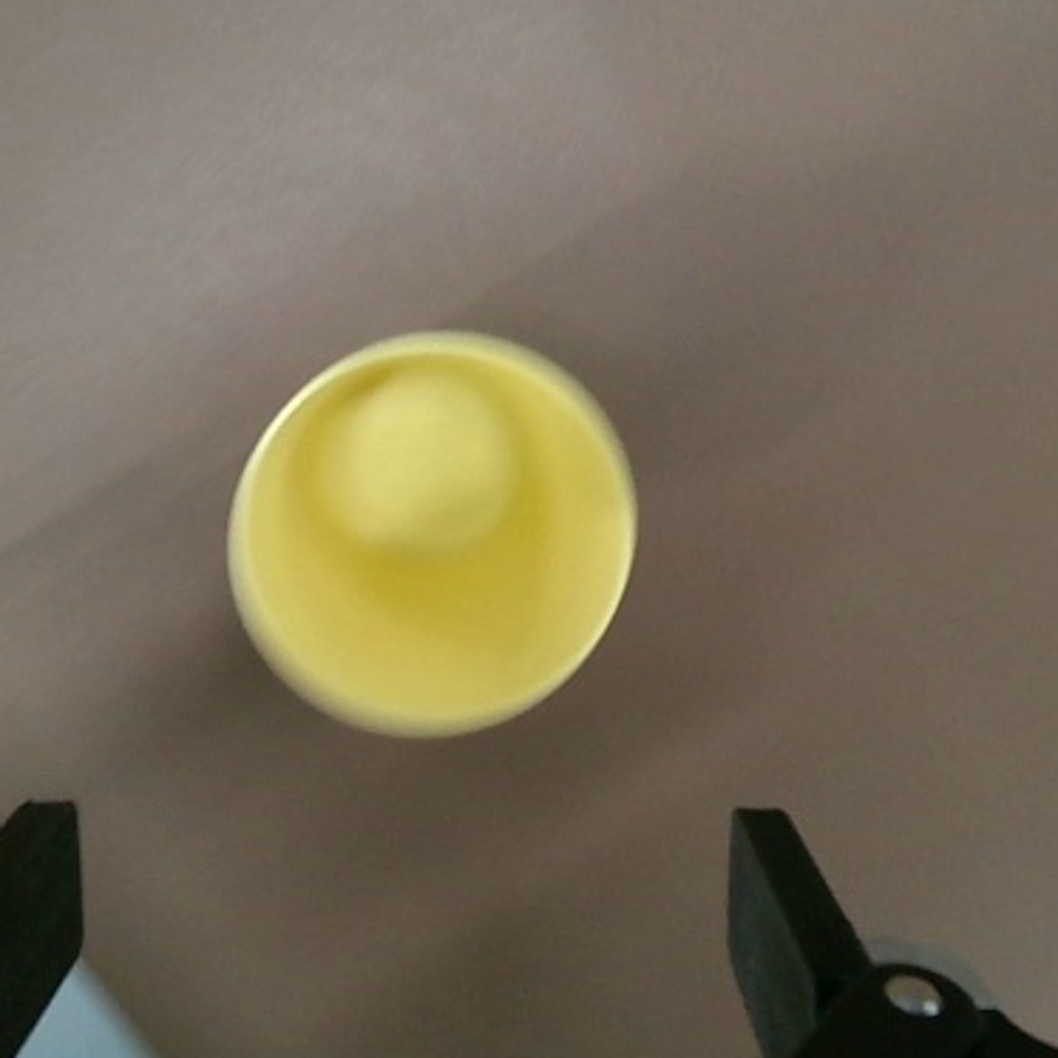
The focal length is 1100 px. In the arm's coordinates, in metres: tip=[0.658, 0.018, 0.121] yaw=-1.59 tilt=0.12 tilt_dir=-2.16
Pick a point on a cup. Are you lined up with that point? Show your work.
Cup: at (429, 534)
Going straight down, the gripper lands at: (393, 595)
Gap right in the image ≈ 0.011 m
Gap up in the image ≈ 0.009 m
Image right, in the arm's axes = (cos(yaw), sin(yaw)) = (cos(-1.59), sin(-1.59)) = (-0.019, -1.000)
Image up, in the arm's axes = (-sin(yaw), cos(yaw)) = (1.000, -0.019)
Move = gap right · image right + gap up · image up = 0.011 · (-0.019, -1.000) + 0.009 · (1.000, -0.019) = (0.009, -0.011) m
Goal = tip + move = (0.658, 0.018) + (0.009, -0.011) = (0.667, 0.007) m
Length of the move = √(0.009² + (-0.011)²) = 0.014 m
Lined up (within 0.02 m)? 0.014 < 0.02, so yes
